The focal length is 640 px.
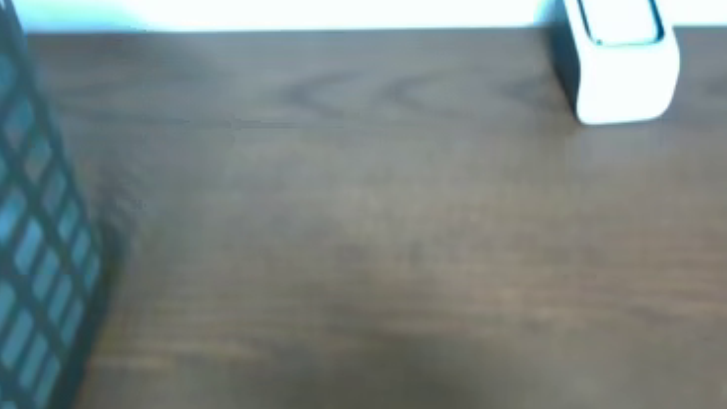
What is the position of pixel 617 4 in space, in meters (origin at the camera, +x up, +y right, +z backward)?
(0.171, 0.216, -0.531)

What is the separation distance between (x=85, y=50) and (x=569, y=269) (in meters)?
0.482

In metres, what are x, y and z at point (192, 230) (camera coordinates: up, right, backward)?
(-0.020, -0.122, -0.496)

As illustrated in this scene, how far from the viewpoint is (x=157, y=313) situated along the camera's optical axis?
45.0 centimetres

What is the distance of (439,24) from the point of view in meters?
0.651

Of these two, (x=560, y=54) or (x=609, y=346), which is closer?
(x=609, y=346)

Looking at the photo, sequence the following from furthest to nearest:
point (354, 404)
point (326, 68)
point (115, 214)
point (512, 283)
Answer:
point (326, 68)
point (115, 214)
point (512, 283)
point (354, 404)

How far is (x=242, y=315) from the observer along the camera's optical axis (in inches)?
17.50

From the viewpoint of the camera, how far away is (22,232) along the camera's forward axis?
33.7 cm

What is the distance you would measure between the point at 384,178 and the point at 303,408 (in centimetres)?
19.7

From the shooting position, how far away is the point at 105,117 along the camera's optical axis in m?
0.583

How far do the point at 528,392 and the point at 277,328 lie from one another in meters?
0.170

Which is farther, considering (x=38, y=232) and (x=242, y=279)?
(x=242, y=279)

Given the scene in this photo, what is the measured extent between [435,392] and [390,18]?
390 millimetres

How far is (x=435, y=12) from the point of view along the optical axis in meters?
0.642

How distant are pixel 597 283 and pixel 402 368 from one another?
0.506 feet

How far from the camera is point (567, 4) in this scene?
533 mm

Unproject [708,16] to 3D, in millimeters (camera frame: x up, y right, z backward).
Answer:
(199, 360, -636)

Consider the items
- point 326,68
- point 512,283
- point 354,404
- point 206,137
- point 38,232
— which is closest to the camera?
point 38,232

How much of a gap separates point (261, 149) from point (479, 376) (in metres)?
0.263

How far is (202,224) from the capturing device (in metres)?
0.500

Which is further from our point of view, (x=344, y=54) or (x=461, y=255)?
(x=344, y=54)

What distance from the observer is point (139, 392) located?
1.356 feet
